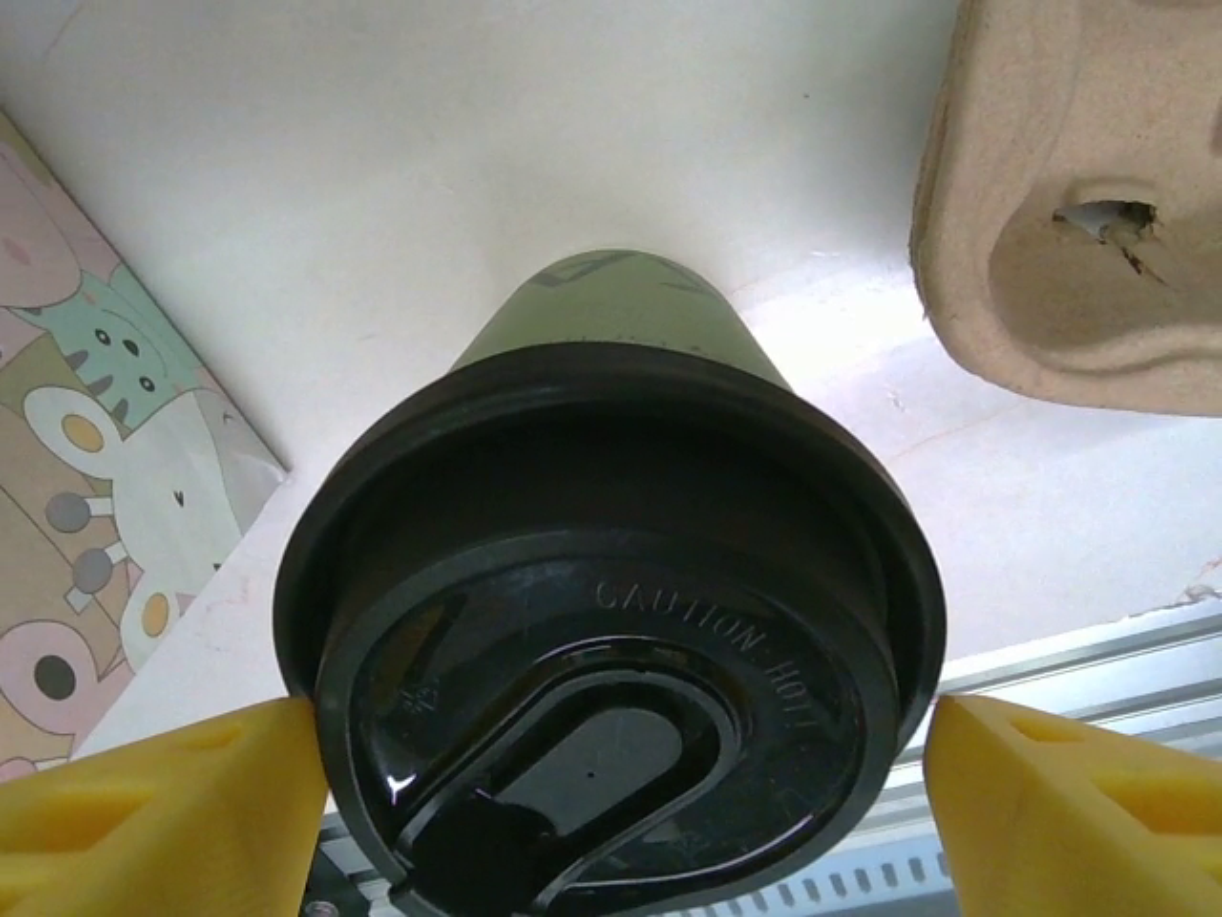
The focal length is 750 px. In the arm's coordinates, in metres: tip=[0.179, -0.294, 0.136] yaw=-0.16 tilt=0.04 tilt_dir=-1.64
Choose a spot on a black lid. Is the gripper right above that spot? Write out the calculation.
Black lid: at (611, 633)
Where the gripper would land: (624, 737)
Gap right in the image ≈ 0.000 m
Gap up in the image ≈ 0.021 m
Image right, in the arm's axes = (cos(yaw), sin(yaw)) = (cos(-0.16), sin(-0.16)) = (0.987, -0.159)
Image up, in the arm's axes = (-sin(yaw), cos(yaw)) = (0.159, 0.987)
Move = gap right × image right + gap up × image up = 0.000 × (0.987, -0.159) + 0.021 × (0.159, 0.987) = (0.003, 0.021) m
Goal = tip + move = (0.179, -0.294) + (0.003, 0.021) = (0.182, -0.273) m
Distance to move = √(0.003² + 0.021²) = 0.021 m
Lined up (within 0.02 m)? 0.021 ≥ 0.02, so no
